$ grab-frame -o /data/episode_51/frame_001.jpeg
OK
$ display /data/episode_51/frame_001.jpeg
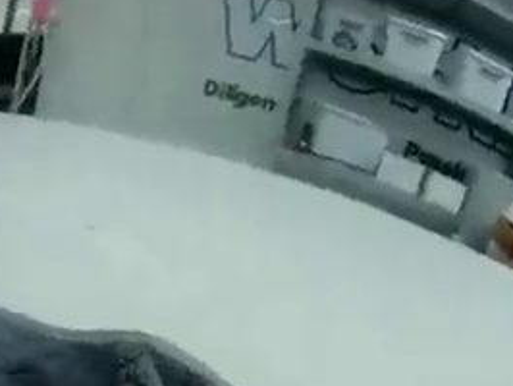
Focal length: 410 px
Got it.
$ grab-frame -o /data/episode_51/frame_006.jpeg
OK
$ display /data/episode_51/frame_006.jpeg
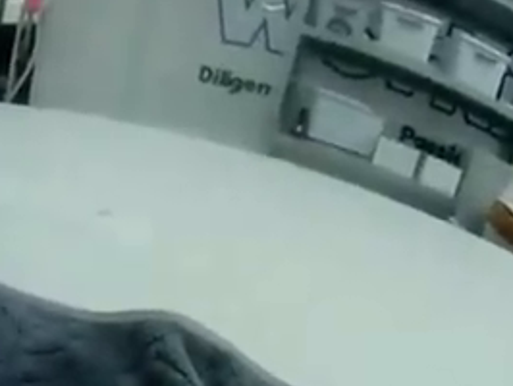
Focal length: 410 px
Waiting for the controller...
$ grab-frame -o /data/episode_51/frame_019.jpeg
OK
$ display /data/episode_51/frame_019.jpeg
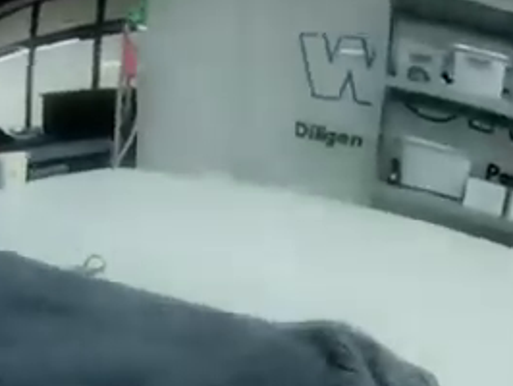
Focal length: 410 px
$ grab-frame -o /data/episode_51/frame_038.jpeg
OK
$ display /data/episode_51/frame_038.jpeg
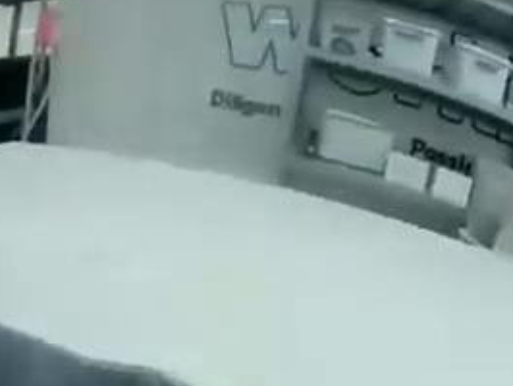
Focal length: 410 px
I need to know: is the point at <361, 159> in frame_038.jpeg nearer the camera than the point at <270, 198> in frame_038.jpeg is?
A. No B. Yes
A. No
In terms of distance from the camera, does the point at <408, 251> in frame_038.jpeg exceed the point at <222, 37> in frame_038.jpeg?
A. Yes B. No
B. No
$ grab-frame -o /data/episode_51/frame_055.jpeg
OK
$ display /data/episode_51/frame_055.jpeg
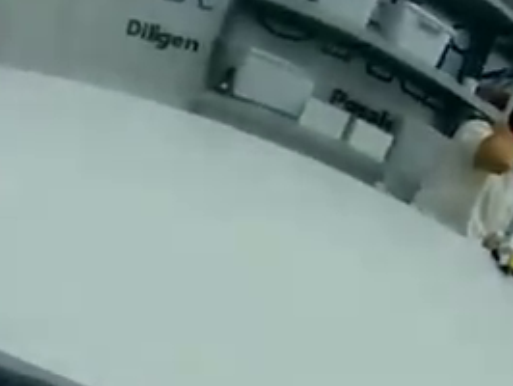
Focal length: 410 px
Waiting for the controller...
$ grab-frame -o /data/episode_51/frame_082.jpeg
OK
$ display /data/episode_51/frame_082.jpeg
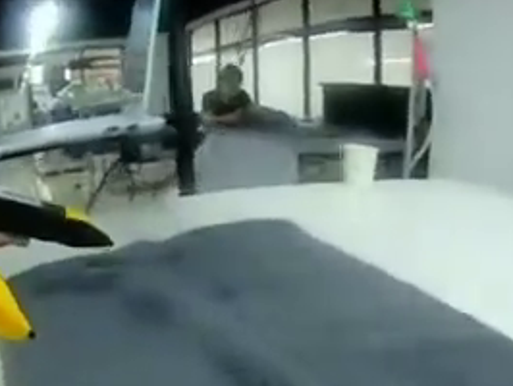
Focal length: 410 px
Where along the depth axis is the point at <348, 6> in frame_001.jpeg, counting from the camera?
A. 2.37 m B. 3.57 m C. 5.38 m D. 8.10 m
A. 2.37 m
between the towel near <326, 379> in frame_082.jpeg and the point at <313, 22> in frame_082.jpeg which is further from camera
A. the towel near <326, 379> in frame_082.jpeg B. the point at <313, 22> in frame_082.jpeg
B. the point at <313, 22> in frame_082.jpeg
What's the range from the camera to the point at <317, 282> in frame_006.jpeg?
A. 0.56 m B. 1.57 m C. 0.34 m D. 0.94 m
C. 0.34 m
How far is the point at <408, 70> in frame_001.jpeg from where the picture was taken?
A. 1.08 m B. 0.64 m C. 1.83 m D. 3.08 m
C. 1.83 m
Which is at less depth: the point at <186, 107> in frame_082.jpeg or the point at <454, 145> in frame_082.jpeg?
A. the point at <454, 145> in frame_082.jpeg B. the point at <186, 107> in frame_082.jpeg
B. the point at <186, 107> in frame_082.jpeg
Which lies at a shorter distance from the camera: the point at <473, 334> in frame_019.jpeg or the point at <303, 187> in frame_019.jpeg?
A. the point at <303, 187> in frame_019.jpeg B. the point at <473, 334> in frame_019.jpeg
B. the point at <473, 334> in frame_019.jpeg
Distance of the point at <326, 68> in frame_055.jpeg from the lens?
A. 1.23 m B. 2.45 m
B. 2.45 m
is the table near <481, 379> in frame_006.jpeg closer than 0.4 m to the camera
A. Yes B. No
A. Yes
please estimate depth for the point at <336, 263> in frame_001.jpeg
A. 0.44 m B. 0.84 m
A. 0.44 m
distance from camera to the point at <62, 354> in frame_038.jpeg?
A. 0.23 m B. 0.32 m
A. 0.23 m
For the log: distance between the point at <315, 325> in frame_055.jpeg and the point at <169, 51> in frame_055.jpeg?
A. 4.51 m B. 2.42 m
B. 2.42 m
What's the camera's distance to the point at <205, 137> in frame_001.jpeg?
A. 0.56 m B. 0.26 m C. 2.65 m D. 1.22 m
C. 2.65 m
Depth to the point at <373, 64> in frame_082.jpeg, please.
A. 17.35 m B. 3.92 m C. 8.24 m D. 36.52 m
B. 3.92 m
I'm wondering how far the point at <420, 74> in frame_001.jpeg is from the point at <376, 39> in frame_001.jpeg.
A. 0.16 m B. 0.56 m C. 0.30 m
C. 0.30 m
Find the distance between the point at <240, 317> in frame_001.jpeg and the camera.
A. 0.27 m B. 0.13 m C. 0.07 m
A. 0.27 m
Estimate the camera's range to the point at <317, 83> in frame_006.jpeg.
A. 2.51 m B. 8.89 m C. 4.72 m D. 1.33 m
A. 2.51 m
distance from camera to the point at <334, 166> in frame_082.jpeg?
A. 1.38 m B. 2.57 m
B. 2.57 m
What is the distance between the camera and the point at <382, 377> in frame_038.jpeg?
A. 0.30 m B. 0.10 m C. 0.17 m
A. 0.30 m
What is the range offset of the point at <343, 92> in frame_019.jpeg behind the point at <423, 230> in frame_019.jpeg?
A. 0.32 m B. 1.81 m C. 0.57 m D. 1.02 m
B. 1.81 m
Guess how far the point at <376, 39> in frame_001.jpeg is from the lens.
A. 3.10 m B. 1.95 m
B. 1.95 m
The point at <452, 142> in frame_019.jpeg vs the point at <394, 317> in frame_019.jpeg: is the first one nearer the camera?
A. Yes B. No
B. No
